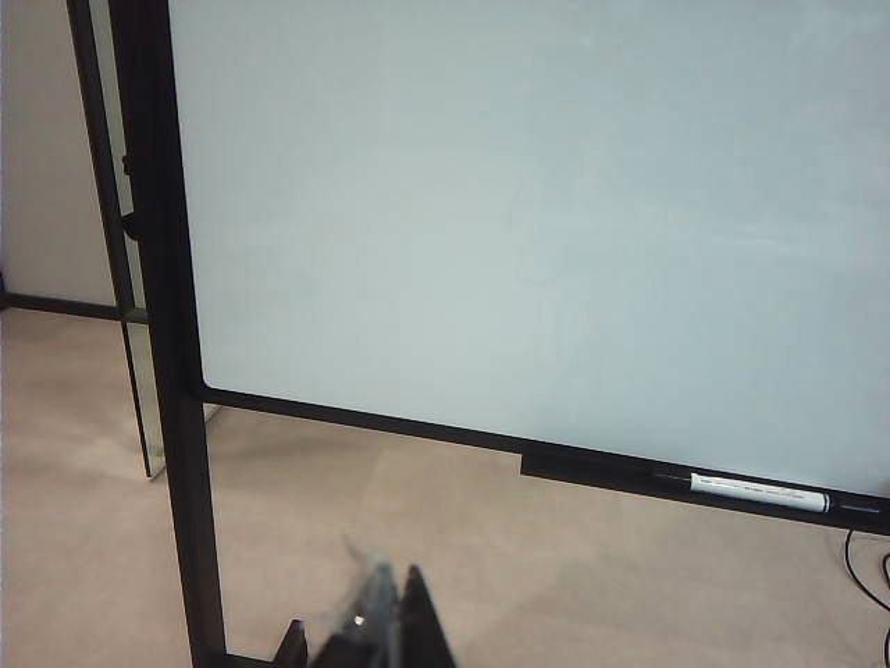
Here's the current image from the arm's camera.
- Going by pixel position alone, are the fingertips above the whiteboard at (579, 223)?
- No.
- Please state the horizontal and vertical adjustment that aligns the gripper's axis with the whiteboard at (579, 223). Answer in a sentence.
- The gripper should go 10 cm to the right and 7 cm down.
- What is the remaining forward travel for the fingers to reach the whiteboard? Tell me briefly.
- Roughly 38 cm ahead of the tips.
